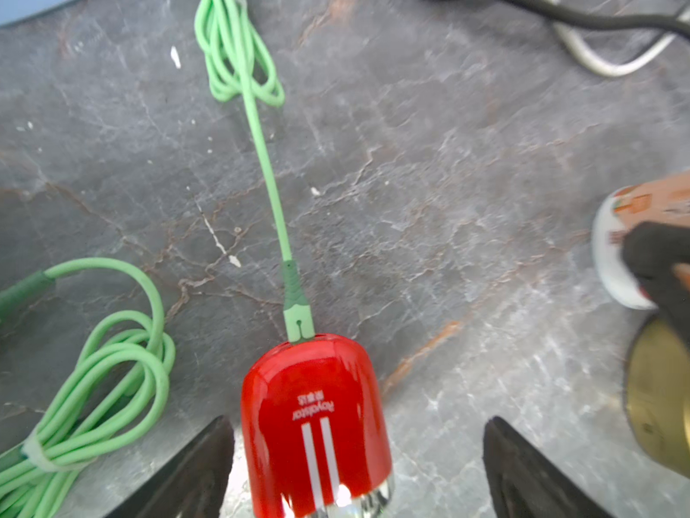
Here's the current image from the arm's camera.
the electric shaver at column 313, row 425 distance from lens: 0.105 metres.
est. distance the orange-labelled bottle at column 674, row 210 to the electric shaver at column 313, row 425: 0.195 metres.
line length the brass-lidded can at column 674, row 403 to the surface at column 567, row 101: 0.173 metres.
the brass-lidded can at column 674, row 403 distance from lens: 0.148 metres.
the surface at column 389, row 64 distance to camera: 0.154 metres.
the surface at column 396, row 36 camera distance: 0.156 metres.
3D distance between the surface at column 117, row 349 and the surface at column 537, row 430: 0.208 metres.
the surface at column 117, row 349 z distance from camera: 0.109 metres.
